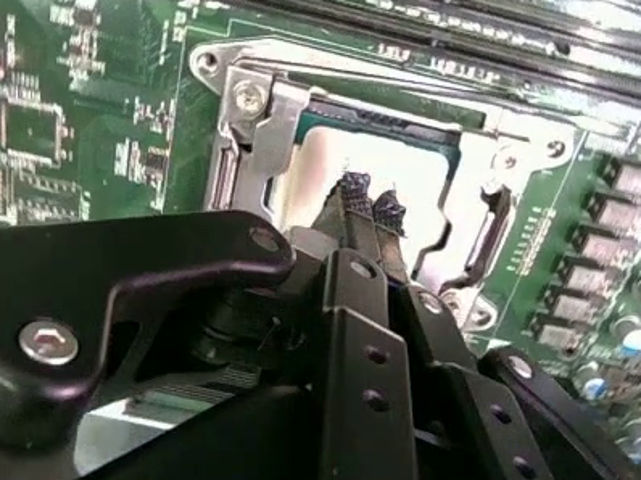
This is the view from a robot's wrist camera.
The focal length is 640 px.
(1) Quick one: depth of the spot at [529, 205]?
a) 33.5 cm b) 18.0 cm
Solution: b
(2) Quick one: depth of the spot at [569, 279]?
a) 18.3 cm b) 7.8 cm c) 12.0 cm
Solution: a
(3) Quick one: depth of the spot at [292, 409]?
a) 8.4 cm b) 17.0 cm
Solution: a
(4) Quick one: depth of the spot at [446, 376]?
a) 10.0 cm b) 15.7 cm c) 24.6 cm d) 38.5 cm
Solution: a
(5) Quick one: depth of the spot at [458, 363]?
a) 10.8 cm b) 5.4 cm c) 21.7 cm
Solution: a
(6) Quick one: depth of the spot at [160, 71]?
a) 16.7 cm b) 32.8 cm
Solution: a
